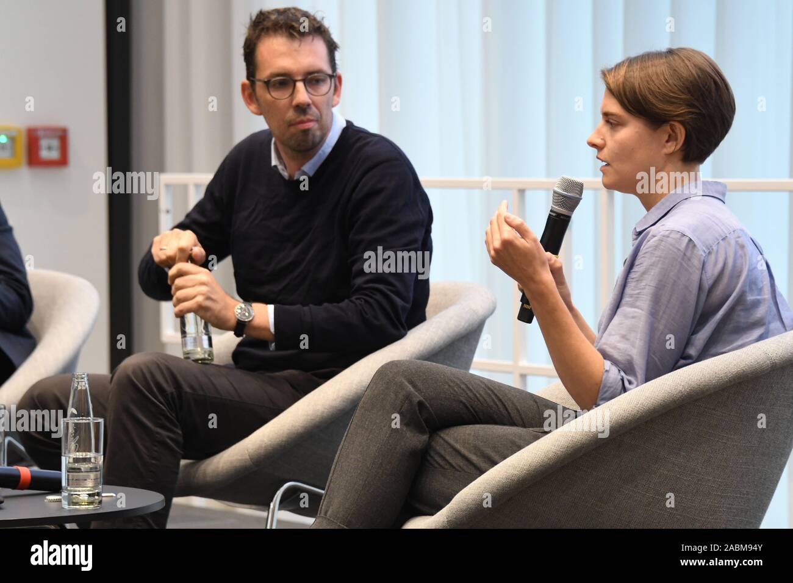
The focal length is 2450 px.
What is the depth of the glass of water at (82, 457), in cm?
402.1
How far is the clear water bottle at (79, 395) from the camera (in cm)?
404.8
